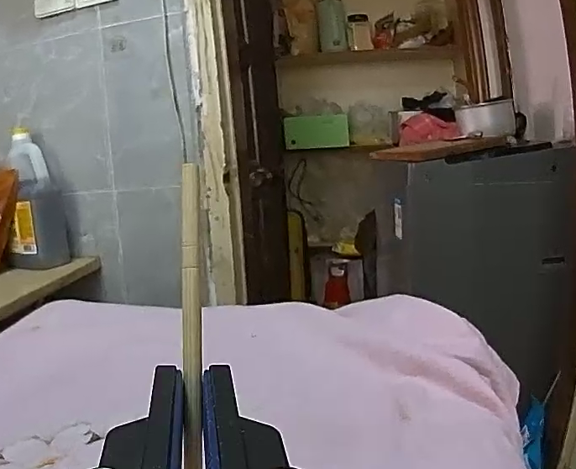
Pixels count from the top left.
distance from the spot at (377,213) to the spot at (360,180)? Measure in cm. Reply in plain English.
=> The distance of the spot at (377,213) from the spot at (360,180) is about 57.1 cm.
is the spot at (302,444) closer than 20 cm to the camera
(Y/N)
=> N
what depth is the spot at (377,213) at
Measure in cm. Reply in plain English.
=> The distance from the camera to the spot at (377,213) is 160.1 cm.
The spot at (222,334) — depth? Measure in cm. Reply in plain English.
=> Relative to the camera, the spot at (222,334) sits at a depth of 48.5 cm.
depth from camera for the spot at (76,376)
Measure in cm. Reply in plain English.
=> The spot at (76,376) has a depth from the camera of 40.2 cm.
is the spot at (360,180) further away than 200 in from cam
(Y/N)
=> N
